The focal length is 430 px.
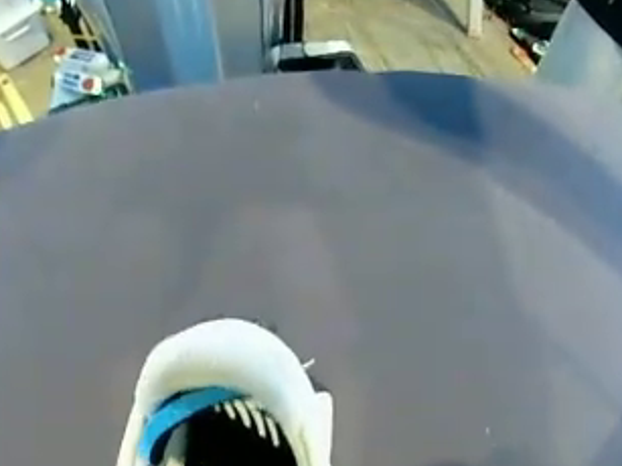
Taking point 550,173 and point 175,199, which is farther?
point 550,173

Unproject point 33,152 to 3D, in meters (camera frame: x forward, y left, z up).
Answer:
(0.279, 0.207, 0.071)

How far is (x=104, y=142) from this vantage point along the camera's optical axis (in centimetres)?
28.6

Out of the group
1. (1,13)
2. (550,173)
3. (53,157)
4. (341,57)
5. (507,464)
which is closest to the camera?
(507,464)

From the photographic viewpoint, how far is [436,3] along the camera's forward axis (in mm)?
1908

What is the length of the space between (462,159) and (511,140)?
0.211 ft

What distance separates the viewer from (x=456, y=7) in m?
1.93

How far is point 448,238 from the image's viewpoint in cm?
27.5

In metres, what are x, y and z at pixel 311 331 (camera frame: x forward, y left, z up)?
(0.233, -0.001, -0.054)

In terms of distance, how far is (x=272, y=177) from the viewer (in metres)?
0.28

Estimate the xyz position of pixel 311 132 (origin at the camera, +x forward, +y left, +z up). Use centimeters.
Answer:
(30.6, -0.2, 7.2)

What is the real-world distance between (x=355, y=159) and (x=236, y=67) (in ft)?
1.50

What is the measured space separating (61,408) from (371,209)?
0.735 ft

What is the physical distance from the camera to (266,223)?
26.4 cm

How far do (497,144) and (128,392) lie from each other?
0.32 meters

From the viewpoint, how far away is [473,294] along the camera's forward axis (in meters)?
0.26

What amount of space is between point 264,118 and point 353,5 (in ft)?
5.83

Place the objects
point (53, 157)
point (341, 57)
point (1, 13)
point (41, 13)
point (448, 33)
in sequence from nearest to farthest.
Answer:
point (53, 157), point (341, 57), point (1, 13), point (41, 13), point (448, 33)

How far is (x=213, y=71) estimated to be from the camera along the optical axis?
635mm

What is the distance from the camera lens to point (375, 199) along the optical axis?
28.2cm

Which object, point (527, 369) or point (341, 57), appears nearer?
point (527, 369)

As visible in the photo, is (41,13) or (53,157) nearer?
(53,157)

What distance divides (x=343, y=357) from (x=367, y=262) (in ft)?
0.20
